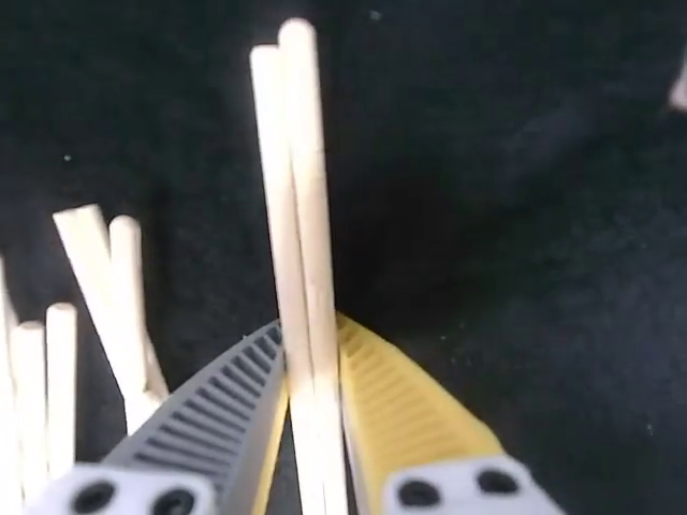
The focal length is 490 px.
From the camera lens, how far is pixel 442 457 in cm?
8.5

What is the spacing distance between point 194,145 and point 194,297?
0.04 metres

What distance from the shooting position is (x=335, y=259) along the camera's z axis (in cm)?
12.2

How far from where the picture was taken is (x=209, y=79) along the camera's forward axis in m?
0.11

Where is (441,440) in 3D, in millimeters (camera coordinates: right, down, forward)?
(20, 34, 89)

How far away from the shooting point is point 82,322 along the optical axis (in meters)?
0.13

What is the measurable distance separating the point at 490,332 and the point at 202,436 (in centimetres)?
7.5

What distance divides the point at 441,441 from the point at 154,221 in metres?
0.08

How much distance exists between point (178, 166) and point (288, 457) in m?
0.09

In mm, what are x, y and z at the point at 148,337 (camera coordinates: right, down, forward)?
(-51, 24, 135)

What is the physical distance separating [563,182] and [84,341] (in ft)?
0.41

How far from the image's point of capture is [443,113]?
107mm

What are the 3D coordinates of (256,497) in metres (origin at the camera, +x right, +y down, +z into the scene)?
(-0.014, 0.046, 0.091)

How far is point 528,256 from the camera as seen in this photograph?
117 millimetres

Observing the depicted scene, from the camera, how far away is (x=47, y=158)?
0.12 m

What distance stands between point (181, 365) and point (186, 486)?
68 mm

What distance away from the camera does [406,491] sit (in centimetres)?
7.5

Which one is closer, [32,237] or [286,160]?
[286,160]

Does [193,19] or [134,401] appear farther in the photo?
[134,401]

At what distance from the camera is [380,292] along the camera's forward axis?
0.408ft
